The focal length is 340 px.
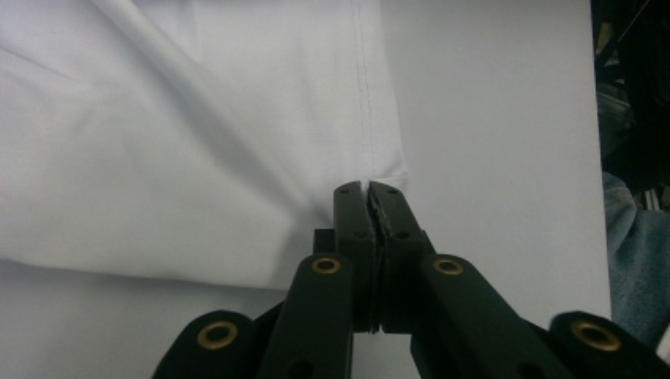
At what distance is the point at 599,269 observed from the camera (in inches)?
5.09

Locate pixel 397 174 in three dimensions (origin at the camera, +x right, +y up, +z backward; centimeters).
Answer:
(2.0, 0.5, -11.3)

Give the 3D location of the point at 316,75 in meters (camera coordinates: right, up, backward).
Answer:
(-0.007, 0.042, -0.125)

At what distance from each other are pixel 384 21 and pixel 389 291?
13.3 cm

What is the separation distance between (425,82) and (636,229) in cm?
15.5

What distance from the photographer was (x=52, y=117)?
0.093m

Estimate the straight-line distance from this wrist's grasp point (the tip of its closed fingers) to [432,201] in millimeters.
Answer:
29

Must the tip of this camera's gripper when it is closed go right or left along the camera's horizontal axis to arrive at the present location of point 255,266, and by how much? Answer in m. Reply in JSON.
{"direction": "left", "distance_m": 0.031}

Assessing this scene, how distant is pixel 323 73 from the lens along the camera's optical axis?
12.6cm

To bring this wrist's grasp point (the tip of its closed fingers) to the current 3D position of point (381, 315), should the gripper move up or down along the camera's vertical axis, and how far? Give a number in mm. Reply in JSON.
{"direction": "down", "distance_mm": 21}

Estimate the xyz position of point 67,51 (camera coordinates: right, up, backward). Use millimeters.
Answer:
(-80, 41, -101)

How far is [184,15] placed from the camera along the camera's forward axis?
13.0cm

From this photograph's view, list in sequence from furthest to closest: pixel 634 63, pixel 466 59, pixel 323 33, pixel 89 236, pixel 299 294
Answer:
pixel 634 63 → pixel 466 59 → pixel 323 33 → pixel 89 236 → pixel 299 294

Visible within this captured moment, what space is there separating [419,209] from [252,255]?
0.062 m

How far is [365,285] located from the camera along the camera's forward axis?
0.250ft

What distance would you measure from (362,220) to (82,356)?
0.260 ft

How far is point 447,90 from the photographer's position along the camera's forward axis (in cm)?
15.1

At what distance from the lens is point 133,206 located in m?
0.089

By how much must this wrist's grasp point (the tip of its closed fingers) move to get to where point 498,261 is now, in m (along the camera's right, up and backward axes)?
(0.049, -0.018, -0.008)

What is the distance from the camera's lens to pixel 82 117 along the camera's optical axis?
95mm

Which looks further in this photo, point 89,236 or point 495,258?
point 495,258

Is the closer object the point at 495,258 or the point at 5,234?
the point at 5,234

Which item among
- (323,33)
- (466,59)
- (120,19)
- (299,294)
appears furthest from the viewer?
(466,59)

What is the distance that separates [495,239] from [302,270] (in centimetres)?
8.7

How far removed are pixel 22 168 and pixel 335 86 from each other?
94 mm

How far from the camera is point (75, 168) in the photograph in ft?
0.294

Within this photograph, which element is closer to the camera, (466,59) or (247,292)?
(247,292)
